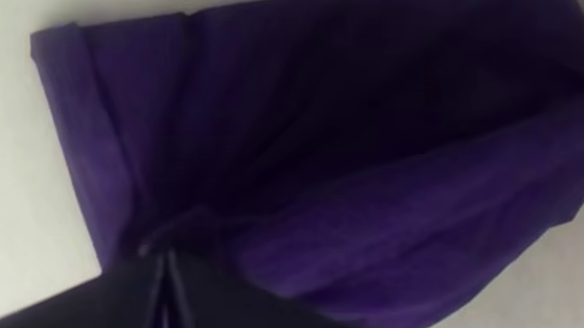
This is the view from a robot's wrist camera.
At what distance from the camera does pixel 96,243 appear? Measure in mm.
210

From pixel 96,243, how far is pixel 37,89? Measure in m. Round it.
0.08

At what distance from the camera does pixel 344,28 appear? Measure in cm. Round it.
28

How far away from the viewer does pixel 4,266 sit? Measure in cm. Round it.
19

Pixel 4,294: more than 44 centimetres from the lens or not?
no

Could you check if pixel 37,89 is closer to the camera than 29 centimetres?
yes

